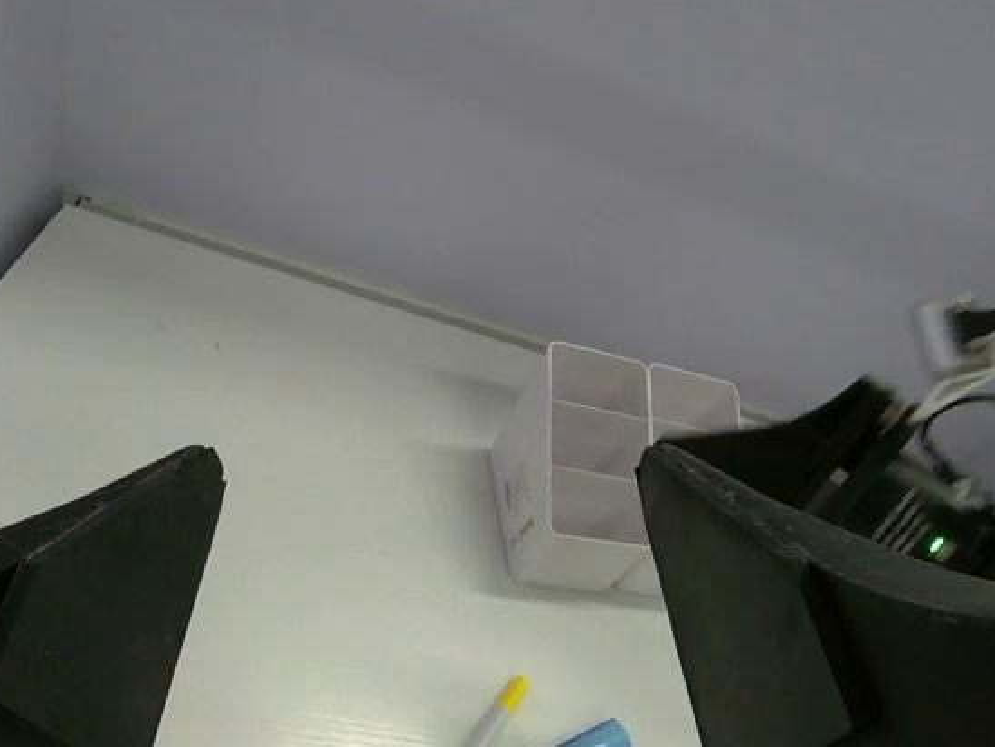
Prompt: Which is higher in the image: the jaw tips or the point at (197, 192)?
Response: In the image, the point at (197, 192) appears higher than the jaw tips.

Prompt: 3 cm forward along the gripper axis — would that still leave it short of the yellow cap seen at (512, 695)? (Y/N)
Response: Y

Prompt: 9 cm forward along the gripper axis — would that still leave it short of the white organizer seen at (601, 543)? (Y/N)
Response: Y

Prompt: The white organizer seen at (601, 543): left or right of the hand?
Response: The white organizer seen at (601, 543)? right.

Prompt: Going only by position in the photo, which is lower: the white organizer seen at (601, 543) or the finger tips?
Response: The white organizer seen at (601, 543) is lower in the photo.

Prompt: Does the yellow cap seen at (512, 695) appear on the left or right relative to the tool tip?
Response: Looks like right.

